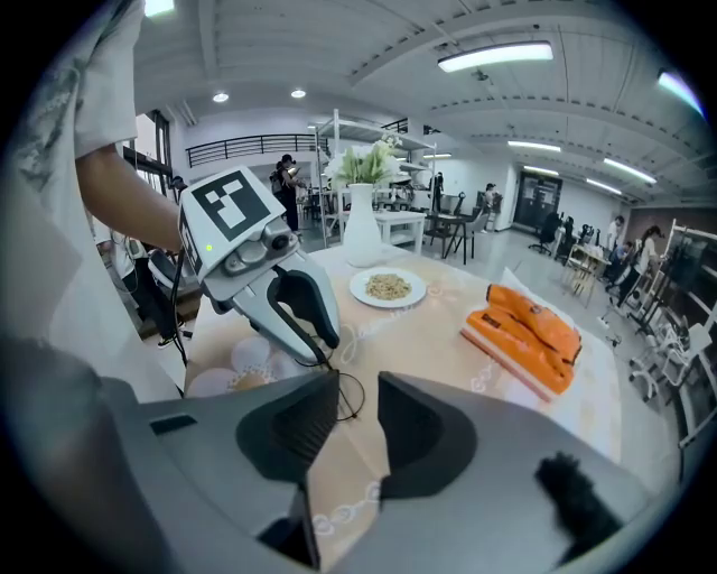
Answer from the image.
Input: please estimate depth for pixel 508,389
A) 12.3 inches B) 5.7 inches
Output: B
Input: Looking at this photo, what's the depth of pixel 455,290?
A) 2.8 inches B) 13.0 inches C) 6.0 inches
Output: B
Input: Report the depth value at pixel 261,344.
A) 14.8 inches B) 8.7 inches C) 5.2 inches D) 3.1 inches
Output: B
Input: From where this photo was taken, how far away is pixel 477,261?
A) 155.2 inches B) 98.0 inches
Output: B
Input: How far into the scene is pixel 444,238, counting from the camera?
A) 22.2 inches B) 100.7 inches C) 10.4 inches D) 47.3 inches
Output: B
Input: Do you think pixel 448,161 or pixel 420,314 is closer to the camera?
A) pixel 448,161 B) pixel 420,314
Output: B
Input: Q: distance between pixel 261,344 and pixel 477,261?
A) 122.6 inches B) 59.2 inches C) 85.2 inches D) 176.4 inches
Output: A
